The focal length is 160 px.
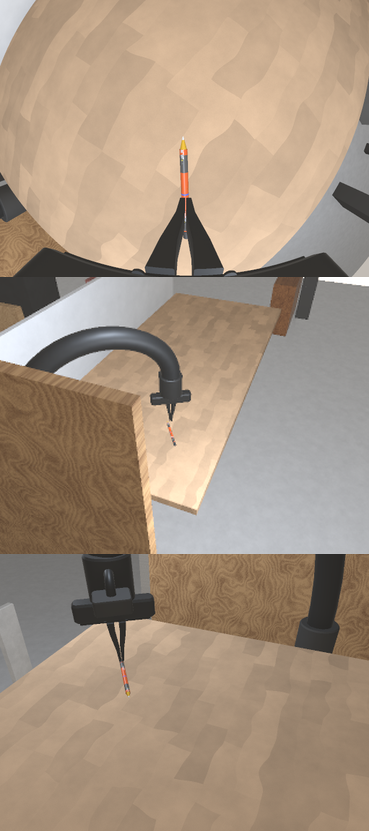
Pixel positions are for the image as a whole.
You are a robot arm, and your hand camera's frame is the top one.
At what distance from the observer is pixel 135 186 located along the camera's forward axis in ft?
0.59

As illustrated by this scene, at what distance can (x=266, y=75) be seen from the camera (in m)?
0.16

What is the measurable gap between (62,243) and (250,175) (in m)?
0.34

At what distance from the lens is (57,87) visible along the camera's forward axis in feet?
0.57

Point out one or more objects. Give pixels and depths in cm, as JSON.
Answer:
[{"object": "pen", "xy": [184, 177], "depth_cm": 16.9}]

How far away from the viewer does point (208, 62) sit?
0.539 ft

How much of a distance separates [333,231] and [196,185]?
2075 millimetres

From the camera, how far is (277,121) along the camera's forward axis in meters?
0.17

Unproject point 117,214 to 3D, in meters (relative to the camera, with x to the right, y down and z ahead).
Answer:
(-0.087, 0.099, 0.186)

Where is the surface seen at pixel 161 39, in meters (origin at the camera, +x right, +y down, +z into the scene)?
(-0.026, -0.113, 0.163)

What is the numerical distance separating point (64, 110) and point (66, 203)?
0.456 ft

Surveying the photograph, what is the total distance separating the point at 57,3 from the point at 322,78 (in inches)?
17.60

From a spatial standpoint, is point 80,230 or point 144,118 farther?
point 80,230

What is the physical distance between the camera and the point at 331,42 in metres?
0.15

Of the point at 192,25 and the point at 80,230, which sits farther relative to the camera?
the point at 80,230

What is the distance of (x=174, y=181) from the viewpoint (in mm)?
178

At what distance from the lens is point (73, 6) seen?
0.16 meters
